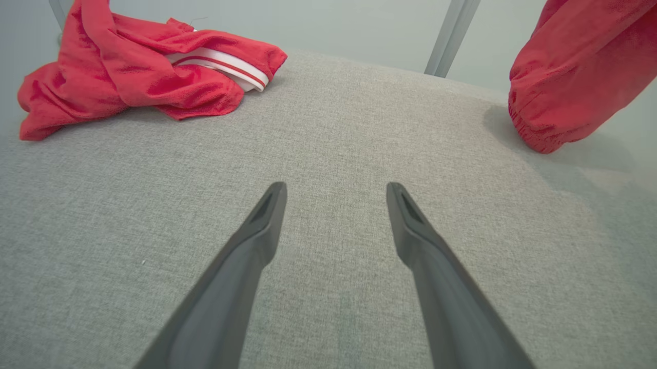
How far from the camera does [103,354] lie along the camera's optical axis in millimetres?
115

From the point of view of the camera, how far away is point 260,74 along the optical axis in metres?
0.265

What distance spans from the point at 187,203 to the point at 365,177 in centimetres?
13.5

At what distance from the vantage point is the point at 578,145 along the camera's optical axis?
297 millimetres

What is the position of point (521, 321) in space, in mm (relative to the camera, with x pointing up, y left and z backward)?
(-92, -120, -150)

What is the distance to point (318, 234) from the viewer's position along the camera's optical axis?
6.70 inches

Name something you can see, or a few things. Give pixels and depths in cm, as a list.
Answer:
- garment (570, 77): 21.6 cm

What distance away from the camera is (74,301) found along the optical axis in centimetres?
12.7

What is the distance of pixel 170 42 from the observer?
0.790ft

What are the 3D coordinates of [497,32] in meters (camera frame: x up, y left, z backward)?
(0.371, -0.440, -0.637)

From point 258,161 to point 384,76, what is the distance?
0.260m

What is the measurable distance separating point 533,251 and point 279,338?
0.616 feet

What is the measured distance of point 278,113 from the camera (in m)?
0.255

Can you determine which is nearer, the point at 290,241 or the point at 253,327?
the point at 253,327

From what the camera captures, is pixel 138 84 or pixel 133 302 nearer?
pixel 133 302

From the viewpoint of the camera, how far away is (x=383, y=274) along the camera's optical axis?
159 millimetres

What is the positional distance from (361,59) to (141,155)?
65.2cm
